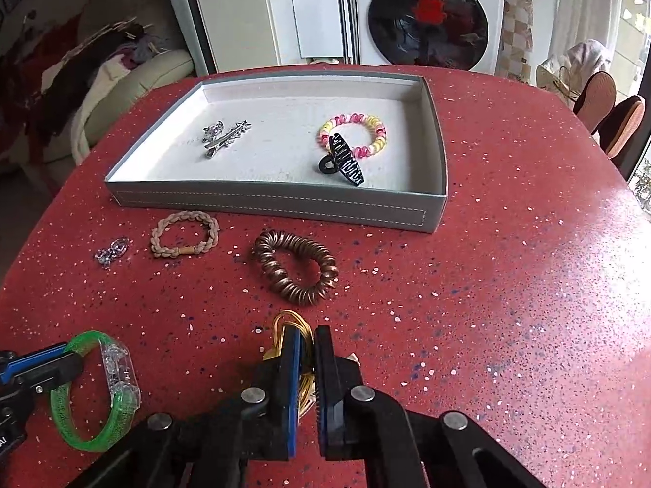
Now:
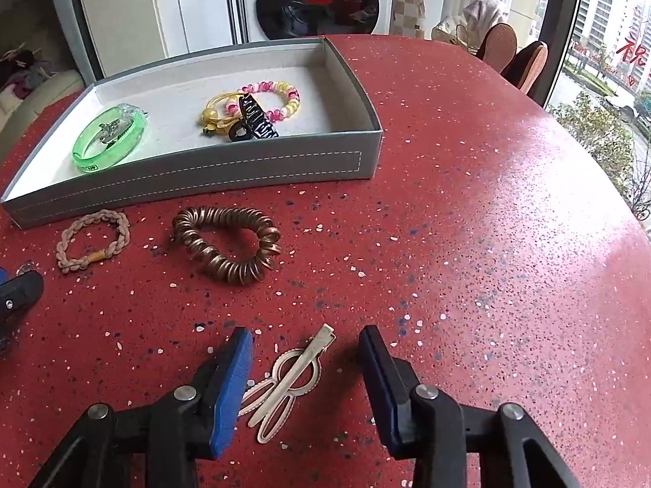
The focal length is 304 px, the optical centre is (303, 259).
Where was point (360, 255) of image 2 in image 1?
[401, 302]
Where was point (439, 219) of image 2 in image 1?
[481, 284]
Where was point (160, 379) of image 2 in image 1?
[216, 361]
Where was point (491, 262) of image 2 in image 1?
[515, 334]
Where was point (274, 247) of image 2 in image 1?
[330, 282]
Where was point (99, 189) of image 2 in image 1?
[197, 194]
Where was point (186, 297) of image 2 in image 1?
[254, 303]
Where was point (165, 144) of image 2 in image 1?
[260, 161]
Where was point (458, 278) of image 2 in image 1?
[479, 343]
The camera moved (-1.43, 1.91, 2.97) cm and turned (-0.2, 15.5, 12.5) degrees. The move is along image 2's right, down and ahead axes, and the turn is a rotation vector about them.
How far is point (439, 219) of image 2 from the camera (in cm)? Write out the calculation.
Match in image 1: (481, 284)
Lens distortion: too large to triangulate
Depth by eye ≈ 16.6 cm
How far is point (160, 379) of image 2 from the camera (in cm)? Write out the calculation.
Match in image 1: (216, 361)
Lens distortion: too large to triangulate
Depth by eye ≈ 11.9 cm
